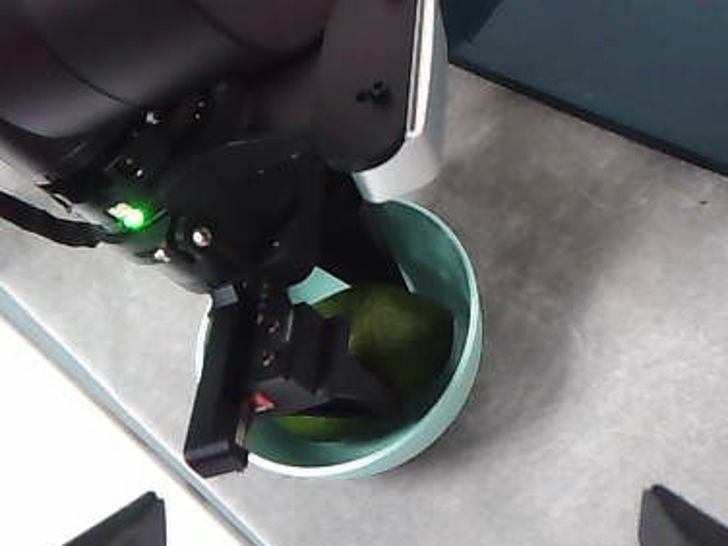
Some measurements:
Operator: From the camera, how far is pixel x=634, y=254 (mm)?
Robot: About 364 mm.
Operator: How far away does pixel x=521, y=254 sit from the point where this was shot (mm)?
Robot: About 386 mm.
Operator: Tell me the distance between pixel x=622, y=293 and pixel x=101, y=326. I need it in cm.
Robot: About 27 cm.
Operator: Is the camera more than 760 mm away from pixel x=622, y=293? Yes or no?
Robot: No.
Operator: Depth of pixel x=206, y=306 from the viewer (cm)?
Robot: About 44 cm.
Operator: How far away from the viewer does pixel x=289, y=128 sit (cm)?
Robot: About 24 cm.
